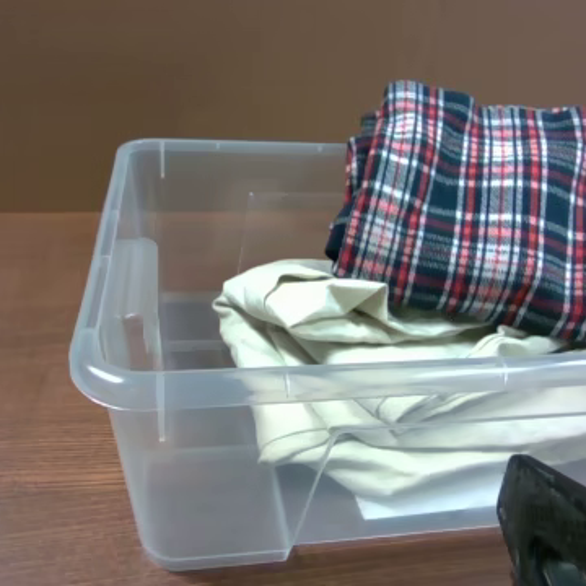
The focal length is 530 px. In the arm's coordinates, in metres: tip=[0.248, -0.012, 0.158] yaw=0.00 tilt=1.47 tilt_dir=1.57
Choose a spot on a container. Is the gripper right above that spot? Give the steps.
Container: pixel (220, 204)
Going straight down, the gripper lands: below the picture
Offset right in the picture ≈ -0.019 m
Offset up in the picture ≈ 0.328 m
Picture right, in the arm's axes = (cos(yaw), sin(yaw)) = (cos(0.00), sin(0.00)) = (1.000, 0.000)
Picture up, in the arm's axes = (-sin(yaw), cos(yaw)) = (0.000, 1.000)
Move = offset right × picture right + offset up × picture up = -0.019 × (1.000, 0.000) + 0.328 × (0.000, 1.000) = (-0.019, 0.328) m
Goal = tip + move = (0.248, -0.012) + (-0.019, 0.328) = (0.229, 0.316) m
Length of the move = √((-0.019)² + 0.328²) = 0.329 m
Lined up (within 0.02 m)? 0.329 ≥ 0.02, so no
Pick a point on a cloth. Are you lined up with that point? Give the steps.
Cloth: pixel (534, 220)
Going straight down, the gripper lands: below the picture
Offset right in the picture ≈ 0.137 m
Offset up in the picture ≈ 0.170 m
Picture right, in the arm's axes = (cos(yaw), sin(yaw)) = (cos(0.00), sin(0.00)) = (1.000, 0.000)
Picture up, in the arm's axes = (-sin(yaw), cos(yaw)) = (0.000, 1.000)
Move = offset right × picture right + offset up × picture up = 0.137 × (1.000, 0.000) + 0.170 × (0.000, 1.000) = (0.137, 0.170) m
Goal = tip + move = (0.248, -0.012) + (0.137, 0.170) = (0.385, 0.158) m
Length of the move = √(0.137² + 0.170²) = 0.218 m
Lined up (within 0.02 m)? 0.218 ≥ 0.02, so no
